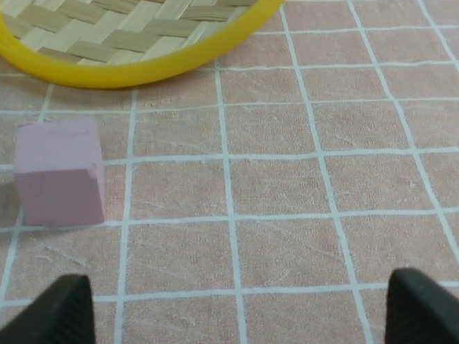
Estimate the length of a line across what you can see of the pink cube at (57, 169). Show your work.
Physical size ≈ 4.4 cm
Endpoints: (52, 121), (64, 227)
Size in pixels = √((64 − 52)² + (227 − 121)²) = 107 px
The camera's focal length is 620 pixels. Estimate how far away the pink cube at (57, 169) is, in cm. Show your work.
Distance from the camera = focal length × physical size / size in pixels = 620 × 4.4 / 107 = 25.5 cm
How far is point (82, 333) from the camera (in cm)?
10.8
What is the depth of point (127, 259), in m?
0.247
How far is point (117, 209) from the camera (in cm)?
26.8
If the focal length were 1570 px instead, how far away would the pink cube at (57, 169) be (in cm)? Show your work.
Distance from the camera = focal length × physical size / size in pixels = 1570 × 4.4 / 107 = 64.6 cm
